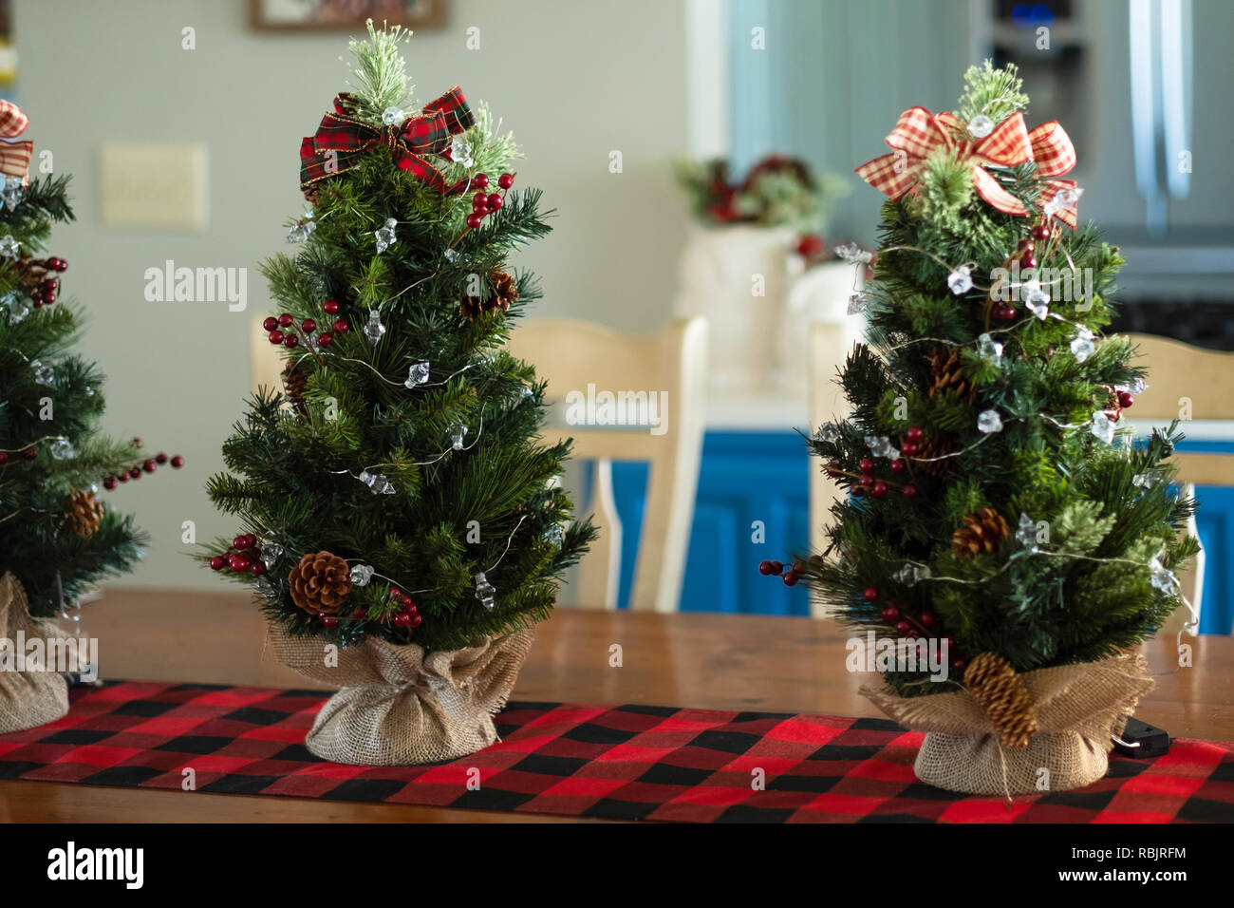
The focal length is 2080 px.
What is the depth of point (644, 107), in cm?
359.2
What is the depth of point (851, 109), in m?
3.89
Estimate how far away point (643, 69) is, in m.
3.57
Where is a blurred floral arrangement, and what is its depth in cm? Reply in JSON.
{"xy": [765, 198], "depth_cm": 354.4}
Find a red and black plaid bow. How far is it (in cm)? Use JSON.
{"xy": [398, 139], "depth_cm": 159.0}
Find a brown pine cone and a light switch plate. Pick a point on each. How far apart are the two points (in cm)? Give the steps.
Brown pine cone: at (1002, 698), depth ~ 147.2 cm
Light switch plate: at (153, 185), depth ~ 373.6 cm
Offset in the image plane ~ 128.2 cm
Depth offset = 373.6 - 147.2 = 226.4 cm
Total distance = sqrt(offset in the image plane**2 + depth offset**2) = sqrt(128.2**2 + 226.4**2) = 260.2 cm
